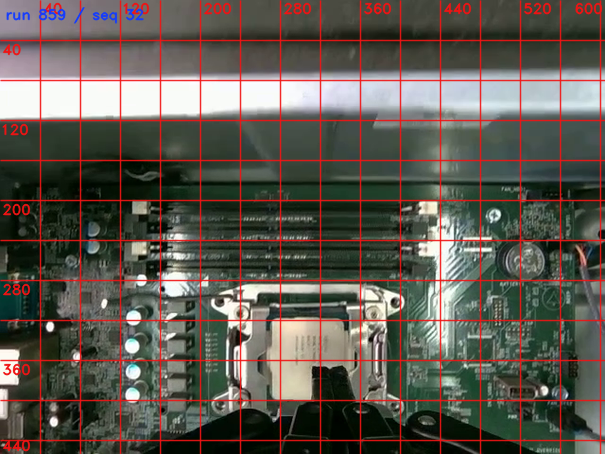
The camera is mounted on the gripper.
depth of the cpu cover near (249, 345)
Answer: 7.4 in
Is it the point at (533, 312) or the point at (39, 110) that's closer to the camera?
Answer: the point at (39, 110)
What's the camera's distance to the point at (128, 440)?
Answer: 8.0 in
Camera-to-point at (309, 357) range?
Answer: 7.5 in
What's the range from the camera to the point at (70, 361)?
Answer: 8.0 in
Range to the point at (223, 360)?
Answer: 7.9 in
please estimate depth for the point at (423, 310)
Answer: 7.8 in
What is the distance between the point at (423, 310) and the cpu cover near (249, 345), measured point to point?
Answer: 3.7 in
